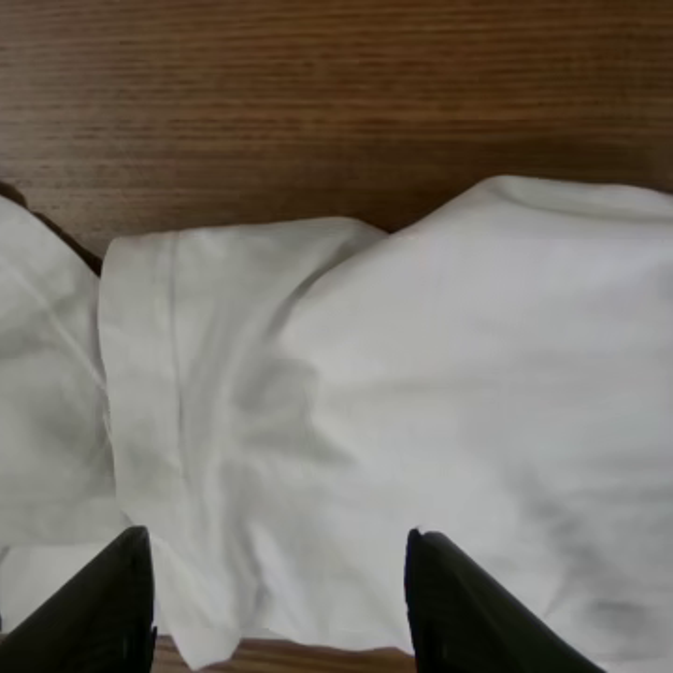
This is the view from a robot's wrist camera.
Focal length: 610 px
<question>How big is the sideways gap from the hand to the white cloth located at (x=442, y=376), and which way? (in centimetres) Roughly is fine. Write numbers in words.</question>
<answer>five centimetres right</answer>
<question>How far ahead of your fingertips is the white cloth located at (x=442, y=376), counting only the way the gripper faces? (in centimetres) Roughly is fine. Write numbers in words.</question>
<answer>nine centimetres</answer>
